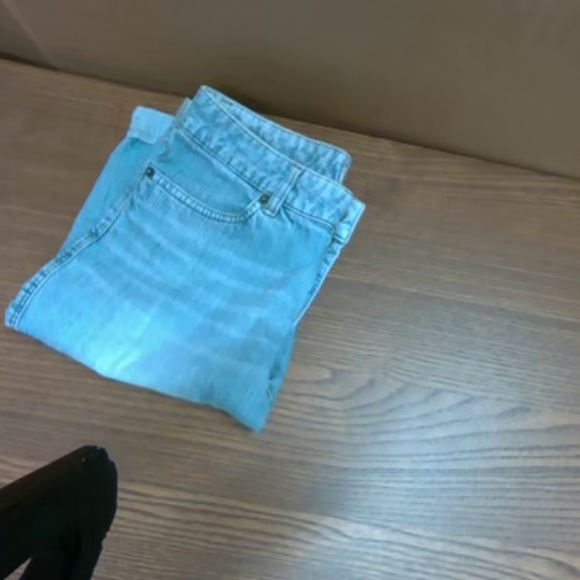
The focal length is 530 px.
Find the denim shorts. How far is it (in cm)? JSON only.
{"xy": [169, 295], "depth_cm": 45.2}
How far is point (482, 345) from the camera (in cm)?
50.1
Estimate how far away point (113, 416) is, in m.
0.444
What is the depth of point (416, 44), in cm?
42.4
